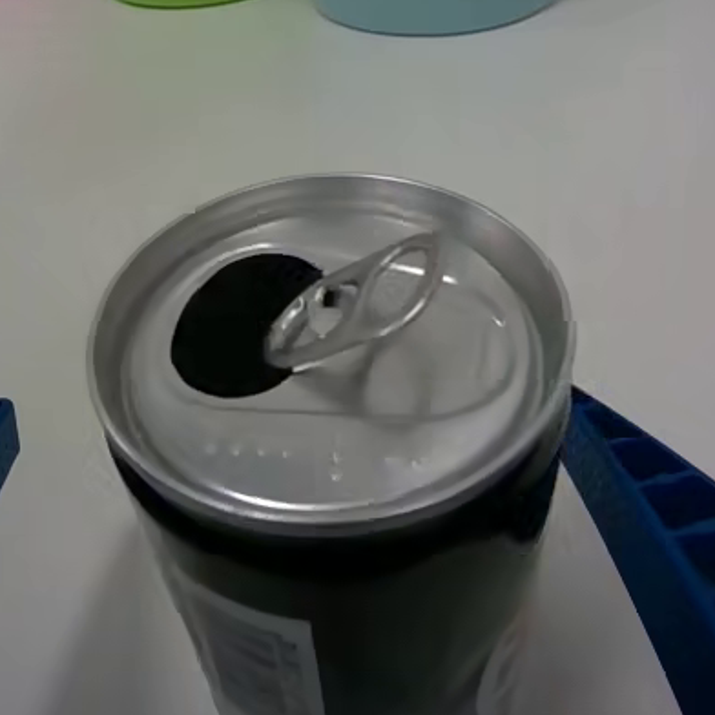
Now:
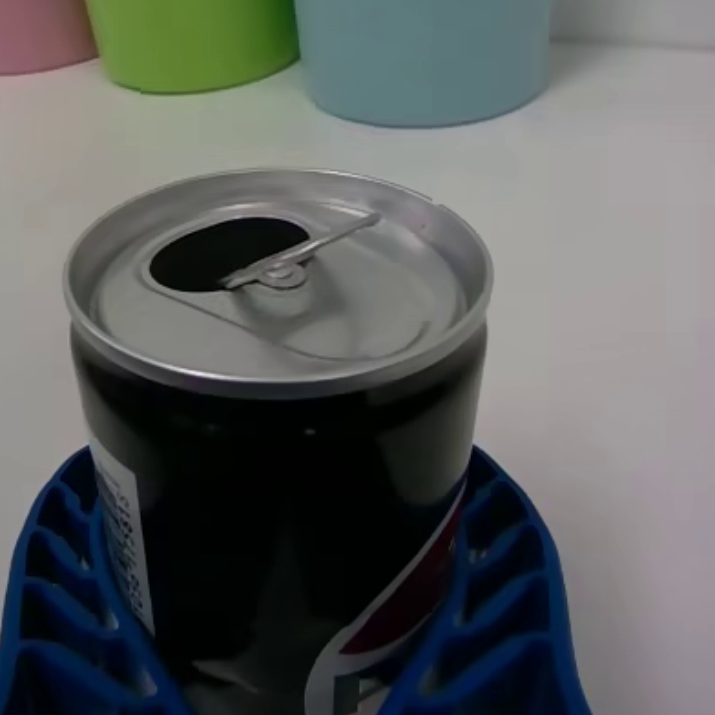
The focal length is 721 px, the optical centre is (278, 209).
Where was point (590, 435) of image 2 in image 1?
[600, 314]
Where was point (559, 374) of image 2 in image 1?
[570, 260]
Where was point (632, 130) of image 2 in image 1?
[646, 36]
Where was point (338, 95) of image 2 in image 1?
[347, 5]
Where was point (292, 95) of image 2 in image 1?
[300, 9]
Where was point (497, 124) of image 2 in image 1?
[508, 33]
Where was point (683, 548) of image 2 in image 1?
[691, 412]
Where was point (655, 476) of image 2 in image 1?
[665, 350]
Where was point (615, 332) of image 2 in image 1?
[627, 222]
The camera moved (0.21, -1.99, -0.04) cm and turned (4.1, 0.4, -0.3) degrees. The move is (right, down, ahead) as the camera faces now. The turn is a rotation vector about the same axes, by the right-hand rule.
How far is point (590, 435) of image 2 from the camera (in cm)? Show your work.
Match in image 1: (600, 314)
Lens distortion: small
With the camera's turn undone = (600, 314) rotated by (-4.1, -0.4, 0.3) degrees = (597, 369)
Parallax in y = 369 - 435 = -66 px
Pixels from centre = 369 - 209 = 160 px
Depth = (focal length * move down - pixels from centre * move ahead) / parallax = (721 * (-1.99) - 160 * (-0.04)) / (-66) = (-1434.79 - (-6.4)) / (-66) = -1428.39 / (-66) = 21.6 cm
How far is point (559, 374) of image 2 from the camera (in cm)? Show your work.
Match in image 1: (570, 260)
Lens distortion: small
With the camera's turn undone = (570, 260) rotated by (-4.1, -0.4, 0.3) degrees = (566, 314)
Parallax in y = 314 - 374 = -60 px
Pixels from centre = 314 - 209 = 105 px
Depth = (focal length * move down - pixels from centre * move ahead) / parallax = (721 * (-1.99) - 105 * (-0.04)) / (-60) = (-1434.79 - (-4.2)) / (-60) = -1430.59 / (-60) = 23.8 cm
